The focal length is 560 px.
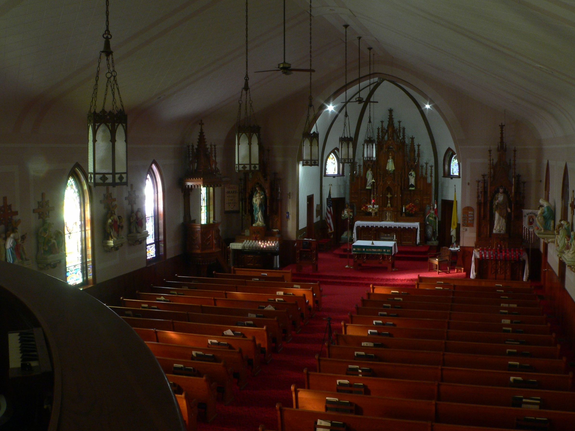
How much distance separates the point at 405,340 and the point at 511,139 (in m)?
11.1

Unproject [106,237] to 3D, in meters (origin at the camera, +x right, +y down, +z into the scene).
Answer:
(-4.18, 0.52, 12.90)

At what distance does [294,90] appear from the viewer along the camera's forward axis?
18.1 metres

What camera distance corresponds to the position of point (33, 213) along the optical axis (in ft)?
35.2

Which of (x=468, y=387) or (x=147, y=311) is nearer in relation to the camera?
(x=468, y=387)

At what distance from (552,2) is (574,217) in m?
7.55

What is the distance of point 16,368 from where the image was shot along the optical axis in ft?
6.19

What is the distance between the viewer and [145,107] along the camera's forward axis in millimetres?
13197

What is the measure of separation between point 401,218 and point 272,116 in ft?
22.4

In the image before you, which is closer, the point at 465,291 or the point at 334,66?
the point at 465,291

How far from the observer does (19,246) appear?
10111 millimetres

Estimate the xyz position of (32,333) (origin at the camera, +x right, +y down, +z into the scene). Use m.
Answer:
(-0.98, 0.45, 2.15)

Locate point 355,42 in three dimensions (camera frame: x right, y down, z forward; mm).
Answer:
(1851, -4736, 15288)

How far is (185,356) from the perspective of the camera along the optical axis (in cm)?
801

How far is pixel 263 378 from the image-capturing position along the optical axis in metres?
8.77

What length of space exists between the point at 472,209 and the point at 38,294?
55.2 ft

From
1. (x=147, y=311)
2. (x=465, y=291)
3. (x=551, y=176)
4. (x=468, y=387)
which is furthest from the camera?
(x=551, y=176)

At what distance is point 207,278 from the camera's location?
13.6m

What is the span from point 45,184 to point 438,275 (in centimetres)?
1143

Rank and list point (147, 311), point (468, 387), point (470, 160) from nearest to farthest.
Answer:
point (468, 387), point (147, 311), point (470, 160)

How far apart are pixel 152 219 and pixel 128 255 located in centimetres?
166

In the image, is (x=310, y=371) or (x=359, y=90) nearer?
(x=310, y=371)

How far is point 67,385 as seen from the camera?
147 cm
